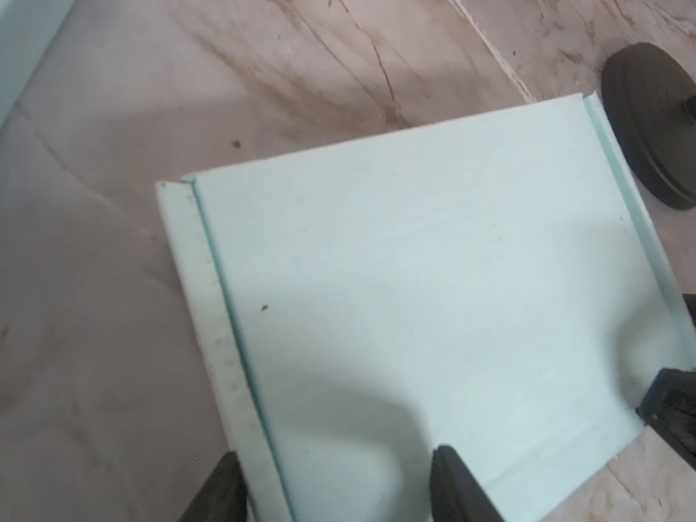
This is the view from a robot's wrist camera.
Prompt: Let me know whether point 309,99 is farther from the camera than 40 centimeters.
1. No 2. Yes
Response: 1.

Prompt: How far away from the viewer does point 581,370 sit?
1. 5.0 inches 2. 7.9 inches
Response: 1.

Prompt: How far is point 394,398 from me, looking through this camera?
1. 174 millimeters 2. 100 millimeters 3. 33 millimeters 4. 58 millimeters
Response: 2.

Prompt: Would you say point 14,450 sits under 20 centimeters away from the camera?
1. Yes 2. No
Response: 1.

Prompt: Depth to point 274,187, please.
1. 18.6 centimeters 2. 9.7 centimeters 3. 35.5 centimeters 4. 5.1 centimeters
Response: 2.

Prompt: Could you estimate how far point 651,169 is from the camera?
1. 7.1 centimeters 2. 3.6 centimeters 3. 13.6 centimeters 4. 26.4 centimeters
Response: 4.

